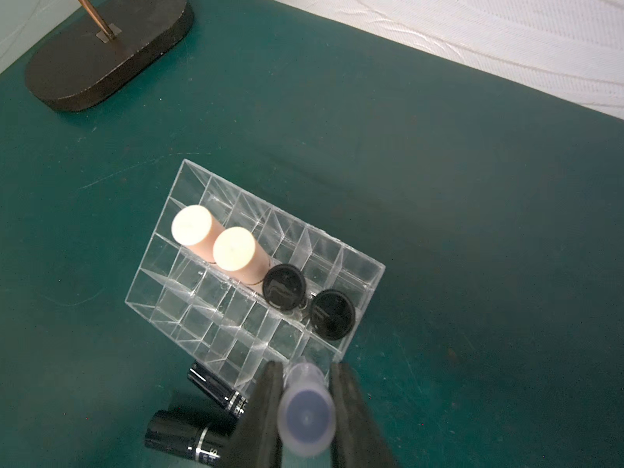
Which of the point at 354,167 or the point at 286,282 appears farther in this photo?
the point at 354,167

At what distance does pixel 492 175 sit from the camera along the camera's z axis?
24.5 centimetres

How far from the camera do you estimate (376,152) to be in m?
0.260

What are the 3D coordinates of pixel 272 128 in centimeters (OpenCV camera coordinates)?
(-4.3, -10.5, 27.6)

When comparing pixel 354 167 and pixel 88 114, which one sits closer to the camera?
pixel 354 167

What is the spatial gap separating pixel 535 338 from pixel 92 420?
13.02 inches

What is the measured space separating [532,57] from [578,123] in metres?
0.076

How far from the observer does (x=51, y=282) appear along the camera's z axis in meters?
0.229

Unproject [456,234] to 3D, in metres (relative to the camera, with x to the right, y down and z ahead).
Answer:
(0.121, 0.001, 0.228)

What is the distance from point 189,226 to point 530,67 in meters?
0.359

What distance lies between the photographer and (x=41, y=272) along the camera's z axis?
0.764 feet

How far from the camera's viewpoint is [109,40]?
31.1 cm

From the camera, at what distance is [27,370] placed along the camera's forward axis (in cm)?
20.5

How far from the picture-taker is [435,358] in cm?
19.7

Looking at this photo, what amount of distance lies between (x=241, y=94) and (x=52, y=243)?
23.8cm

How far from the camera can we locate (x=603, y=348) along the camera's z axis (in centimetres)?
19.5

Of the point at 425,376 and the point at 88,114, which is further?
the point at 88,114

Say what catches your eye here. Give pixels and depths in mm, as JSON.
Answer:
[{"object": "lilac lipstick", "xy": [306, 417], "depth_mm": 72}]
